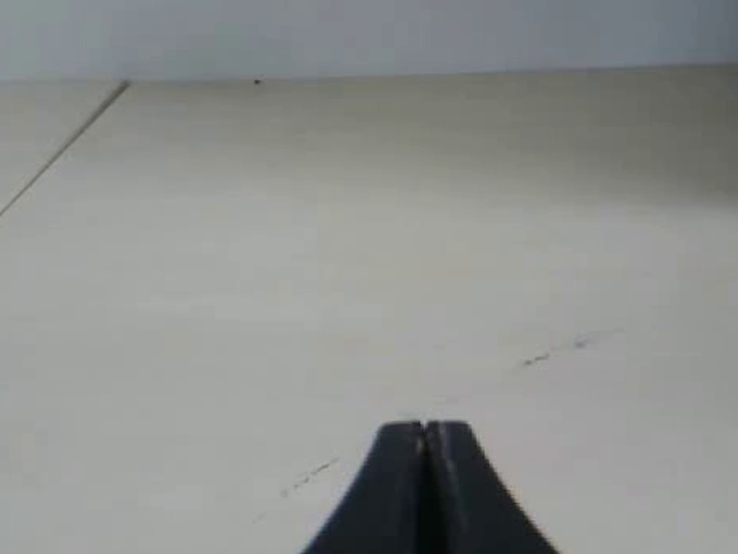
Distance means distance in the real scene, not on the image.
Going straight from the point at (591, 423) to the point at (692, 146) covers 26 centimeters.
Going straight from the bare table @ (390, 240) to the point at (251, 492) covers 18 centimeters.
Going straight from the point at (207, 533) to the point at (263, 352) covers 10 centimeters.
